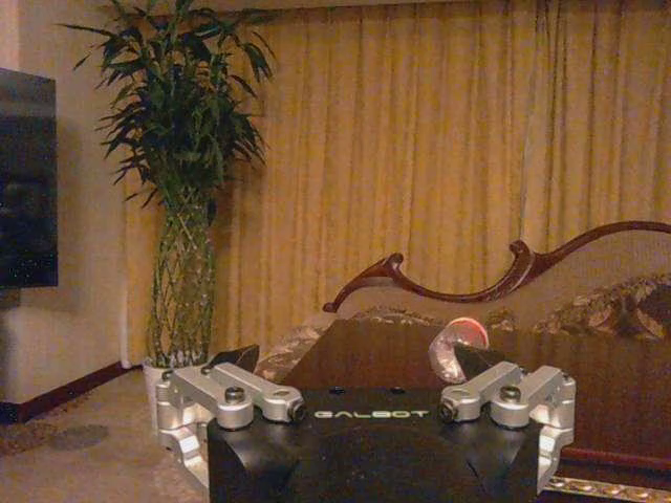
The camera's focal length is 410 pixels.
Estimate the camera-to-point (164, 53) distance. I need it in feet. 6.1 ft
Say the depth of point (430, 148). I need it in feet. 8.0 ft
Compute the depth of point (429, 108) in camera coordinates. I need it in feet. 7.9 ft
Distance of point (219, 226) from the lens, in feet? 8.5 ft
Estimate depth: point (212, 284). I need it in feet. 6.8 ft
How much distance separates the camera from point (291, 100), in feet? 8.3 ft
